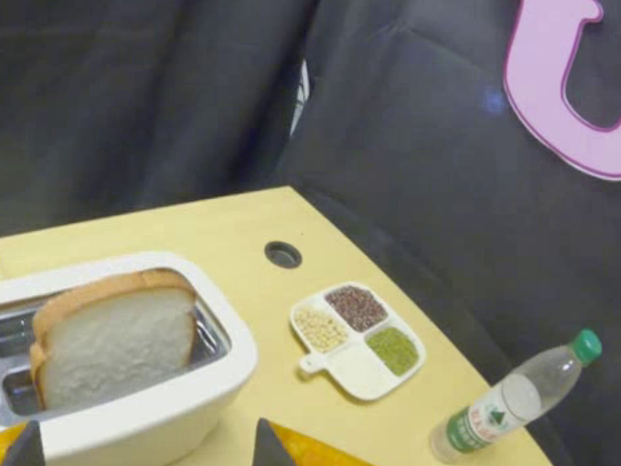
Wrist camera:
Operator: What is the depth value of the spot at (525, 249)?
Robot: 61 cm.
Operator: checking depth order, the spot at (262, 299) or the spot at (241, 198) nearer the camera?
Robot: The spot at (262, 299).
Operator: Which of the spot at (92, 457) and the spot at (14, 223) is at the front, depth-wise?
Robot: The spot at (92, 457).
